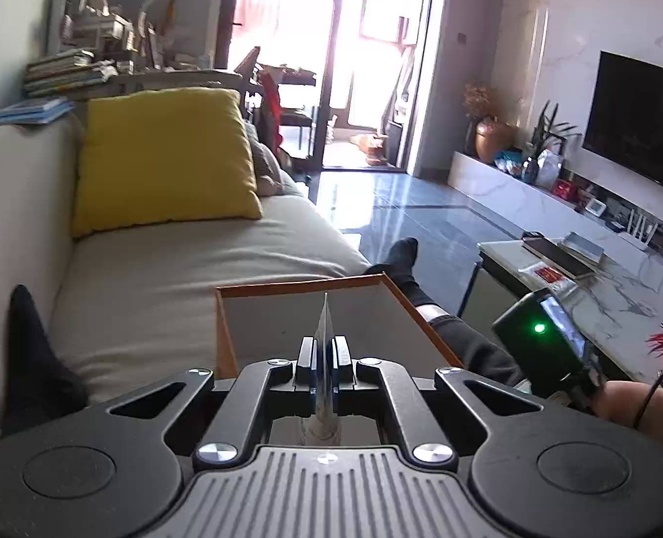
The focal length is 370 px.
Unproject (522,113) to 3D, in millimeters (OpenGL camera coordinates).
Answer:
(1377, 1112, -2193)

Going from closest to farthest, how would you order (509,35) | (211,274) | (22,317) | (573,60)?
(22,317)
(211,274)
(573,60)
(509,35)

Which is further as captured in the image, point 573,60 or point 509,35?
point 509,35

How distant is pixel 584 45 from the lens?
1.547 metres

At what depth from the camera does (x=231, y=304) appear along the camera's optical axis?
1.229ft

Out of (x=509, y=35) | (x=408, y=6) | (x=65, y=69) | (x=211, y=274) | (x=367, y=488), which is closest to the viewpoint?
(x=367, y=488)

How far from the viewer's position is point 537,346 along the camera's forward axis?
192 millimetres

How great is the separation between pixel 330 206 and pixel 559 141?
5.242 ft

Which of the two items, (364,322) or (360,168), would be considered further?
(360,168)

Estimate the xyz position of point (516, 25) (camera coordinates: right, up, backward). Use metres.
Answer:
(1.381, 1.800, -2.009)

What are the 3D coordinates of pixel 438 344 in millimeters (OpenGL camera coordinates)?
(107, -76, -352)

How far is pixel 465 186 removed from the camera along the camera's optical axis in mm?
2625

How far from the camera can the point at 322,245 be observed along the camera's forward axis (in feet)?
2.366

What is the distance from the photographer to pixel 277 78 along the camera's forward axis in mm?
1620

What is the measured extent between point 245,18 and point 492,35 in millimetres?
1887

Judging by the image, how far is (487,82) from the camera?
242.8cm

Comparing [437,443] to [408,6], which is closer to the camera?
[437,443]

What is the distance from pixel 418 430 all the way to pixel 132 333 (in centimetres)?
46.1

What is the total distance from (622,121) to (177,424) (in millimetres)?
2313

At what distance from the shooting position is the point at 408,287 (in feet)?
1.903

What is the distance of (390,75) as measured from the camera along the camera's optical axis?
114.65 inches

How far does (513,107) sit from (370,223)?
1.483 meters

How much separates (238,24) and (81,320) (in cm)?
224.2
